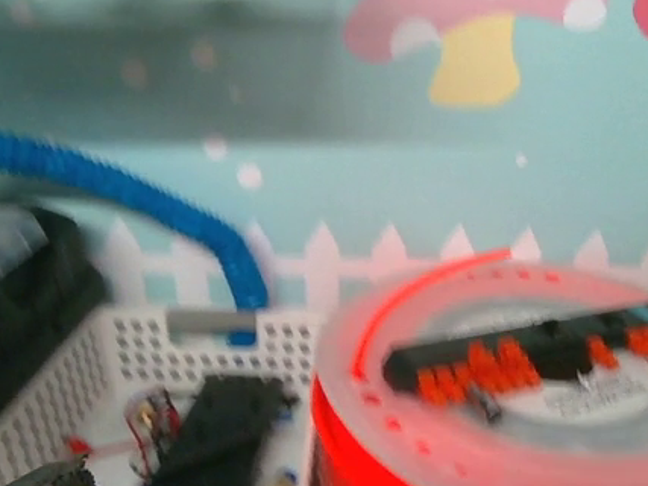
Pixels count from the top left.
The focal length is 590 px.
I'd like to know the distance between point (193, 219) and point (237, 400). [inches]
6.0 in.

Which one is closer to the lens, point (454, 161) or point (589, 450), in this image?
Point (589, 450).

What distance separates point (387, 97) from the camera? [inches]
18.7 in.

Find the distance between point (366, 125) and the camera. [inches]
19.1 in.

If you stretched a string from point (270, 331) straight to point (387, 97), how long would it be? [inches]
8.6 in.

Please give distance of point (366, 125) from point (589, 450). [inches]
11.7 in.

Camera-to-point (193, 219) range? [inches]
19.1 in.

